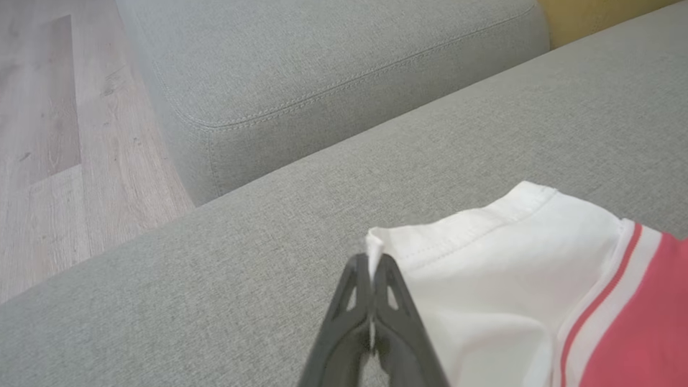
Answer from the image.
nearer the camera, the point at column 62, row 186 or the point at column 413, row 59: The point at column 413, row 59
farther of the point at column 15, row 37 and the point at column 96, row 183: The point at column 15, row 37
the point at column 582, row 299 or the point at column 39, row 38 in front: The point at column 582, row 299
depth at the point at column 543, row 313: 14.0 cm
